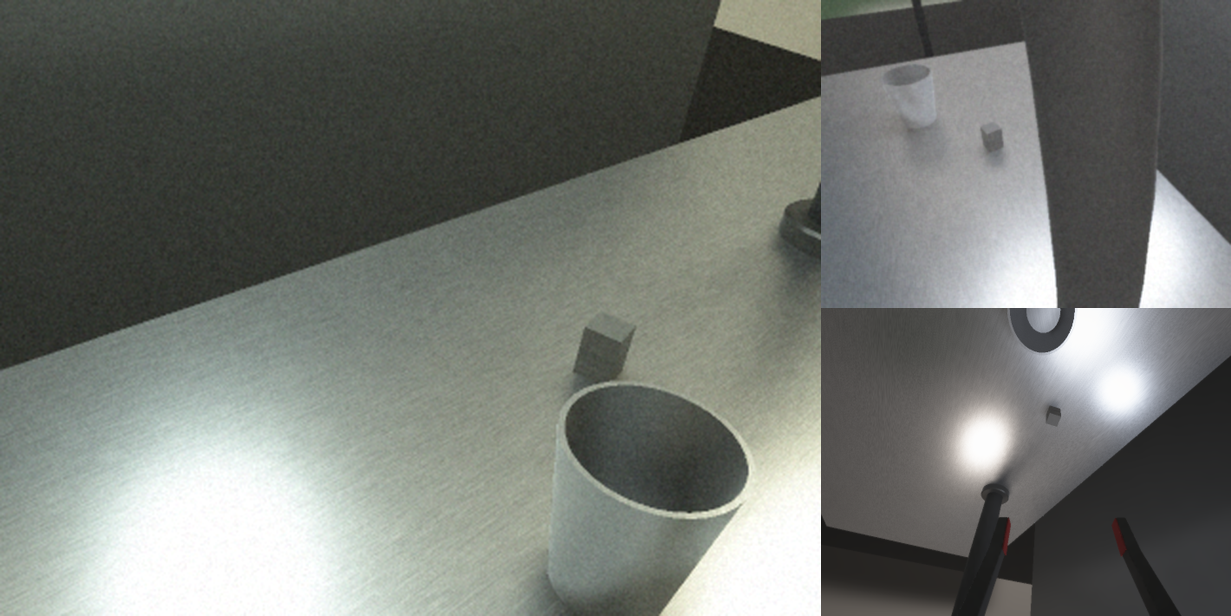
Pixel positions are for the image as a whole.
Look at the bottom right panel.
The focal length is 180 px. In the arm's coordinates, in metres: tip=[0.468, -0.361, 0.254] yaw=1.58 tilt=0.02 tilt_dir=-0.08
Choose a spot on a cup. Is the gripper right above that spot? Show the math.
Cup: at (1042, 326)
Where the gripper would land: (1052, 380)
Error right in the picture: about -0.018 m
Error up in the picture: about 0.083 m
Picture right, in the arm's axes = (cos(yaw), sin(yaw)) = (cos(1.58), sin(1.58)) = (-0.009, 1.000)
Picture up, in the arm's axes = (-sin(yaw), cos(yaw)) = (-1.000, -0.009)
Move = error right * picture right + error up * picture up = -0.018 * (-0.009, 1.000) + 0.083 * (-1.000, -0.009) = (-0.083, -0.019) m
Goal = tip + move = (0.468, -0.361) + (-0.083, -0.019) = (0.385, -0.380) m
Length of the move = sqrt((-0.083)^2 + (-0.019)^2) = 0.085 m
Lined up (within 0.02 m)? 0.085 >= 0.02, so no
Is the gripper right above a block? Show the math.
Block: at (1054, 416)
Where the gripper would land: (1052, 380)
Error right in the picture: about 0.003 m
Error up in the picture: about -0.055 m
Picture right, in the arm's axes = (cos(yaw), sin(yaw)) = (cos(1.58), sin(1.58)) = (-0.009, 1.000)
Picture up, in the arm's axes = (-sin(yaw), cos(yaw)) = (-1.000, -0.009)
Move = error right * picture right + error up * picture up = 0.003 * (-0.009, 1.000) + (-0.055) * (-1.000, -0.009) = (0.055, 0.003) m
Goal = tip + move = (0.468, -0.361) + (0.055, 0.003) = (0.523, -0.358) m
Length of the move = sqrt(0.055^2 + 0.003^2) = 0.055 m
Lined up (within 0.02 m)? 0.055 >= 0.02, so no
